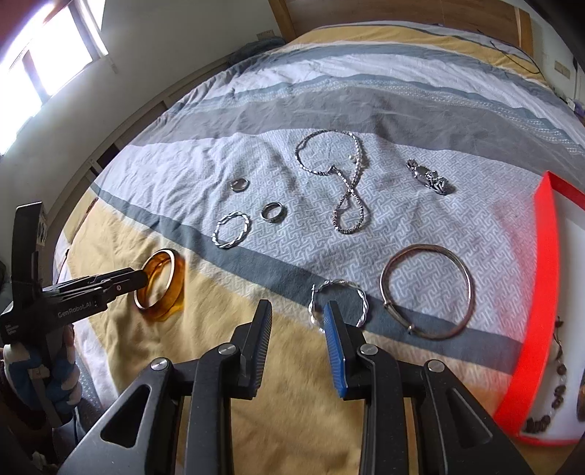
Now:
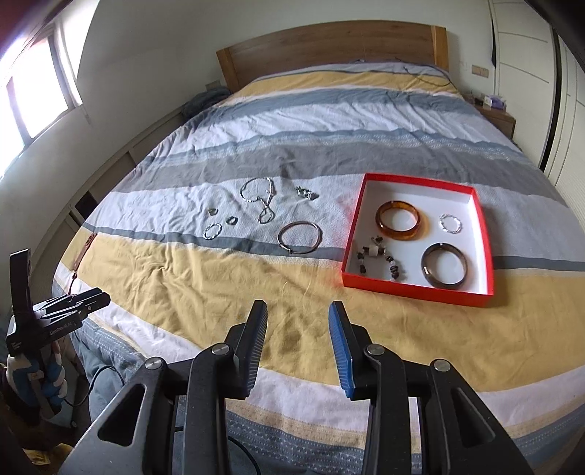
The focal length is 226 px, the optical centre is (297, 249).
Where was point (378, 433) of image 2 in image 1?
on the gripper
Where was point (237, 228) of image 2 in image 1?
[283, 235]
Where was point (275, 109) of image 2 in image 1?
[345, 55]
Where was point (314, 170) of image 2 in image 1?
[435, 137]
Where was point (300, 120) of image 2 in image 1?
[384, 66]
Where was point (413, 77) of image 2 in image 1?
[502, 54]
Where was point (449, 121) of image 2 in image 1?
[559, 117]
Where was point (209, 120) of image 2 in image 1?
[258, 65]
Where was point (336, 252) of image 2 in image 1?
[501, 348]
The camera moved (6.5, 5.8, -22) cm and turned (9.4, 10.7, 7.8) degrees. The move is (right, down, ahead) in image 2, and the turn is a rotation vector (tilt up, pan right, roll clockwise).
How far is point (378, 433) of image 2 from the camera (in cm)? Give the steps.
Match in image 1: it moves with the camera, so can't triangulate
Depth ≈ 4.0 cm
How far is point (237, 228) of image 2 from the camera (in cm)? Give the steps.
Match in image 1: (283, 235)
Lens distortion: small
Corrected for the turn = (283, 235) rotated by (-9.4, -10.7, -7.8) degrees = (240, 277)
Parallax in y = 277 − 228 = 49 px
Pixels from centre = 277 − 249 = 28 px
Depth = (focal length × move down − pixels from centre × move ahead) / parallax = (226 × 5.8 − 28 × (-22)) / 49 = (1310.8 − (-616)) / 49 = 1926.8 / 49 = 39.3 cm
